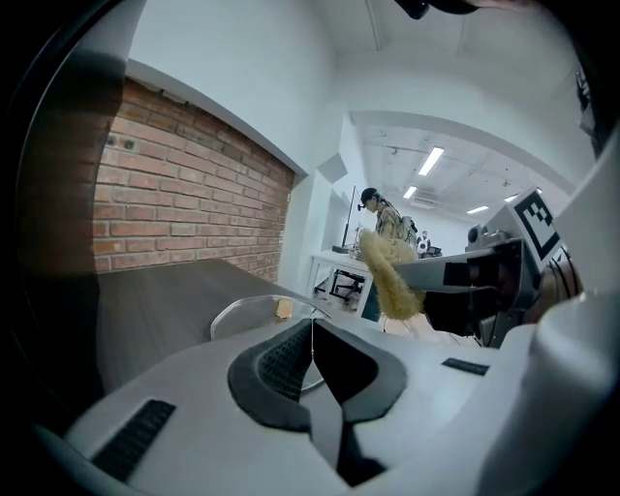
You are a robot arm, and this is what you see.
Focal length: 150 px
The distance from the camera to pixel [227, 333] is 26.1 centimetres.
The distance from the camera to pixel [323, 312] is 43.2 centimetres.
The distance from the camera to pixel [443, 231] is 402.0 centimetres.
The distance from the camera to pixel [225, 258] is 75.7 centimetres.
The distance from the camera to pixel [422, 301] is 12.3 centimetres.
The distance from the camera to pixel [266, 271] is 114.1 centimetres.
